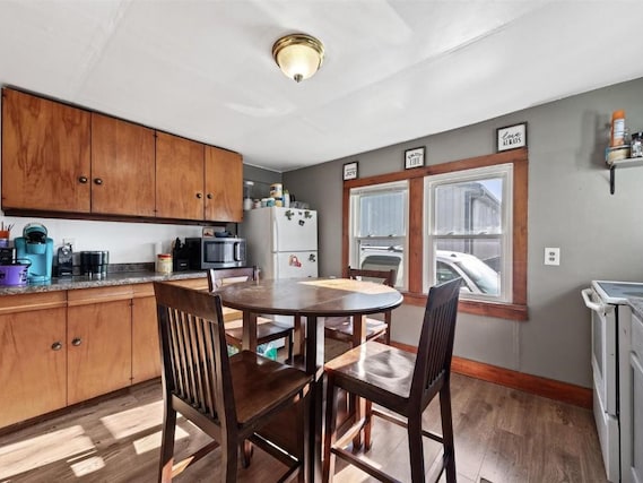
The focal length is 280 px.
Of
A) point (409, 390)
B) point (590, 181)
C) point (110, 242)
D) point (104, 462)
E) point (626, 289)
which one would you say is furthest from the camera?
point (110, 242)

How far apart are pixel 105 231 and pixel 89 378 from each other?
1317 mm

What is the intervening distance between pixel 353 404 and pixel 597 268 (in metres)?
2.02

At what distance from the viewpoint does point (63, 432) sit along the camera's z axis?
172cm

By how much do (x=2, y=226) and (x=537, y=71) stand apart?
400 cm

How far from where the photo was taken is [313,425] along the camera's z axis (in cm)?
125

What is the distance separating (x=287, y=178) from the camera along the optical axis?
4.20 m

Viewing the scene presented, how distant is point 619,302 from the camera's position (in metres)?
1.48

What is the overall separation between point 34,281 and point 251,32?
2.28 meters

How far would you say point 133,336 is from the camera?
2.19m

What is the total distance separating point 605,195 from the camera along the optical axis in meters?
2.12

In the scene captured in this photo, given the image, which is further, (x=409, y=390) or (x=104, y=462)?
(x=104, y=462)

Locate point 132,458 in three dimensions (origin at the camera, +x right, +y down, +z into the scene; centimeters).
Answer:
(-108, 124, 153)

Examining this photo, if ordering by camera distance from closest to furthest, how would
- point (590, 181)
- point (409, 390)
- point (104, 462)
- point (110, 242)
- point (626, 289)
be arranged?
point (409, 390)
point (104, 462)
point (626, 289)
point (590, 181)
point (110, 242)

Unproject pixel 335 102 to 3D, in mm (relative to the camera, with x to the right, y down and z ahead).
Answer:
(98, -1081, 2181)

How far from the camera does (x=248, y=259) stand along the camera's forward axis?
3.42m

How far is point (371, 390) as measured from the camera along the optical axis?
3.86ft

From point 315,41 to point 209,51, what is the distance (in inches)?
23.9

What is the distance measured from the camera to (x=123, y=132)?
93.7 inches

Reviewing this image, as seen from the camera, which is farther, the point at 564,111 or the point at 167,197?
the point at 167,197

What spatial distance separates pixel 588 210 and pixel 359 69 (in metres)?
1.97

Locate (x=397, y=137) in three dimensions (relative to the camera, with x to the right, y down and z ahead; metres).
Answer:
(0.77, -1.07, 2.92)
